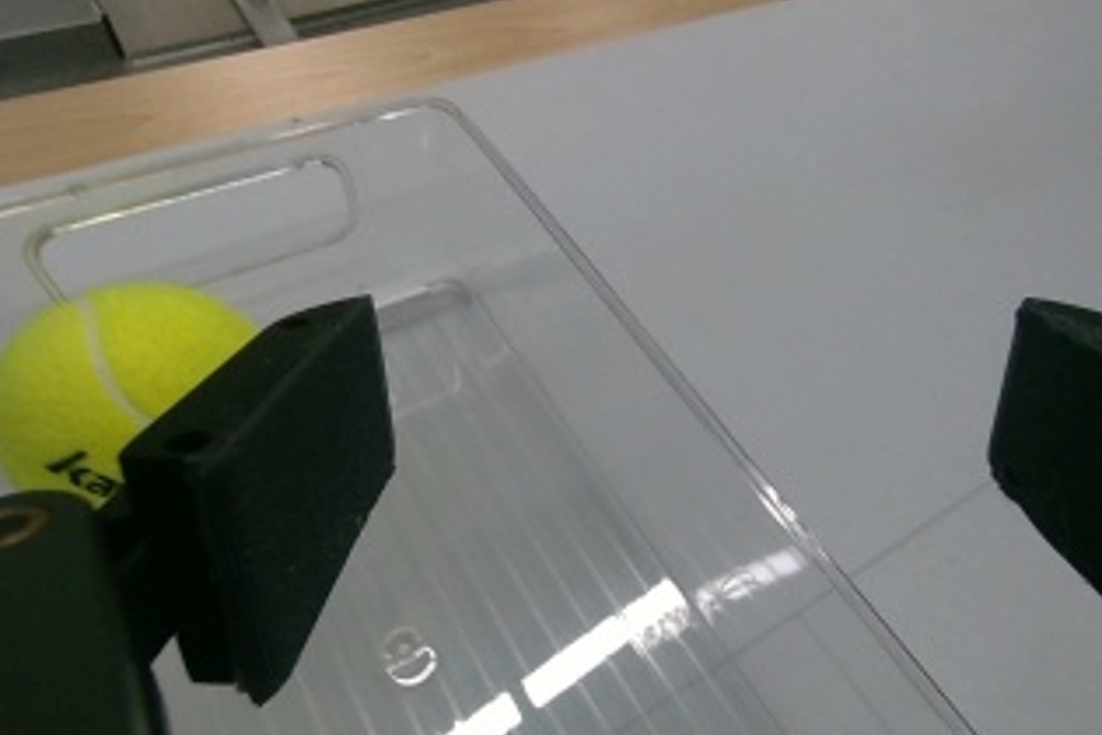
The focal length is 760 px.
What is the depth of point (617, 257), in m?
0.306
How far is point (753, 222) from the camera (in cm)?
33.0
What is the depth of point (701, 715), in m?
0.202
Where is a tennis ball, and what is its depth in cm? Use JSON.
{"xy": [110, 355], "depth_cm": 17.3}
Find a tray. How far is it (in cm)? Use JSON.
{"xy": [603, 656], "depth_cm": 20.8}
